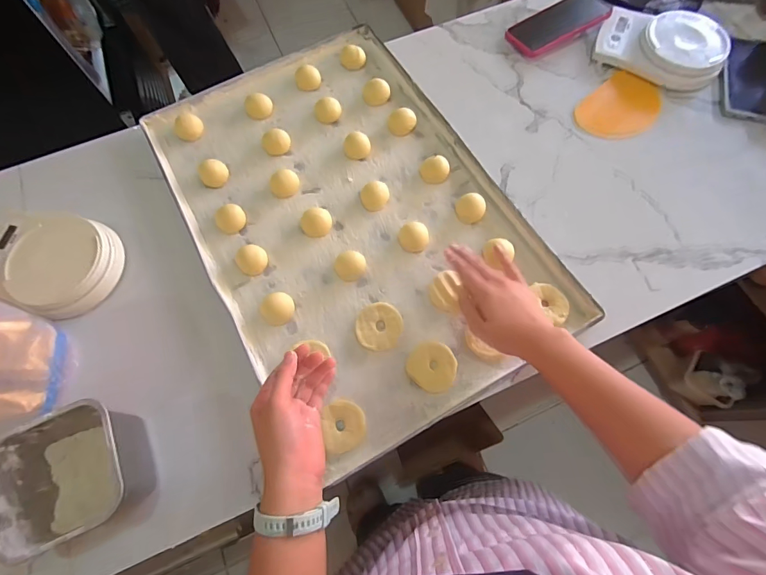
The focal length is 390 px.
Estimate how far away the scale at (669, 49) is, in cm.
63.3
